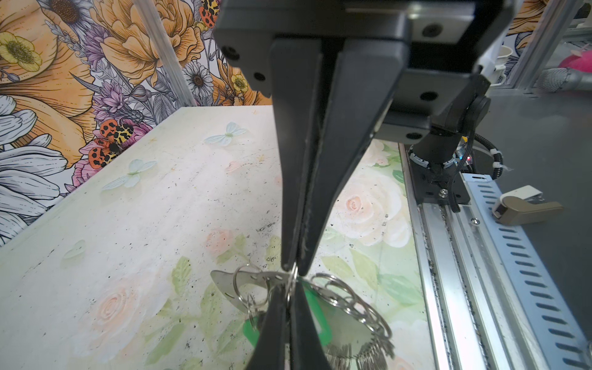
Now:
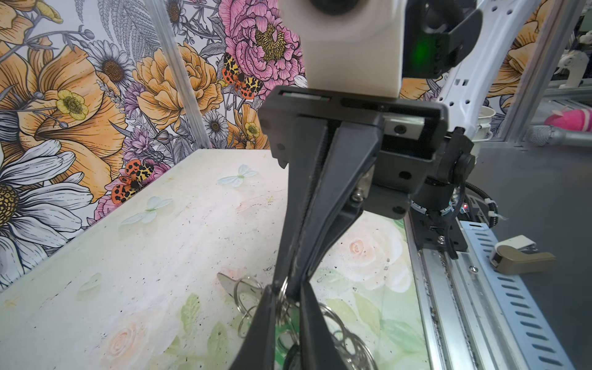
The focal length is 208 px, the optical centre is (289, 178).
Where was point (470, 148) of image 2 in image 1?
[485, 89]
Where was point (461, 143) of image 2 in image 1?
[477, 85]
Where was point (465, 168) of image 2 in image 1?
[478, 113]
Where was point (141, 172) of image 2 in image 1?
[120, 134]
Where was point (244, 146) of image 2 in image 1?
[232, 103]
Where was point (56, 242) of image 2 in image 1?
[34, 210]
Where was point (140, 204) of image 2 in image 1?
[121, 168]
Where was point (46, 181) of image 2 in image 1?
[7, 145]
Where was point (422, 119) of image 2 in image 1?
moved
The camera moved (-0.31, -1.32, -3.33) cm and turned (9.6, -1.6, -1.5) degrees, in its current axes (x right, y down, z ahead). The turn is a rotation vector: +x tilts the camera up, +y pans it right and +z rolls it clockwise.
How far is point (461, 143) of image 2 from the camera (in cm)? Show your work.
In image 1: (477, 85)
Lens distortion: small
Corrected for the turn = (477, 85) rotated by (-9.6, 1.6, 1.5) degrees = (479, 127)
Disparity in x = 479 - 461 = 18 px
Pixels from centre = 479 - 289 = 190 px
Depth = (focal length * move right - pixels from centre * move ahead) / disparity = (208 * (-0.31) - 190 * (-3.33)) / 18 = (-64.48 - (-632.7)) / 18 = 568.22 / 18 = 31.6 cm
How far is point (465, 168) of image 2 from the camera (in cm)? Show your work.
In image 1: (478, 113)
Lens distortion: small
Corrected for the turn = (478, 113) rotated by (-9.6, 1.6, 1.5) degrees = (483, 153)
Disparity in x = 483 - 465 = 18 px
Pixels from centre = 483 - 289 = 194 px
Depth = (focal length * move right - pixels from centre * move ahead) / disparity = (208 * (-0.31) - 194 * (-3.33)) / 18 = (-64.48 - (-646.02)) / 18 = 581.54 / 18 = 32.3 cm
